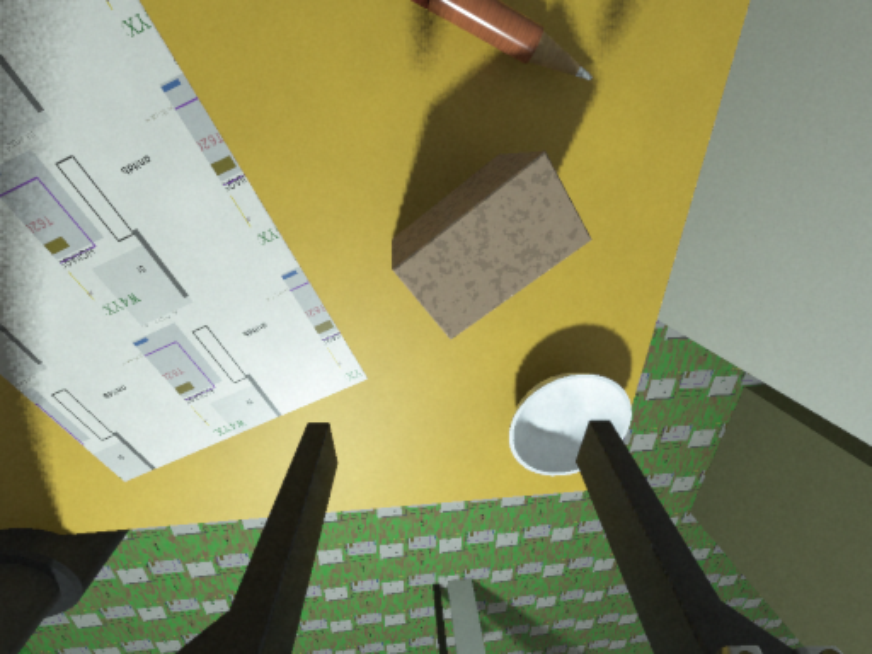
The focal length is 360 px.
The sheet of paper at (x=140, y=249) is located 22.5 cm from the end effector's fingertips.
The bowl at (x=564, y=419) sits 21.5 cm from the gripper's fingertips.
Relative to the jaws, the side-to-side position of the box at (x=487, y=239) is 1.8 cm right.
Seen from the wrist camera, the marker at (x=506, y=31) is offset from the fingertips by 3.1 cm right.
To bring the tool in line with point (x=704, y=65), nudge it right.
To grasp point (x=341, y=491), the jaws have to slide left.
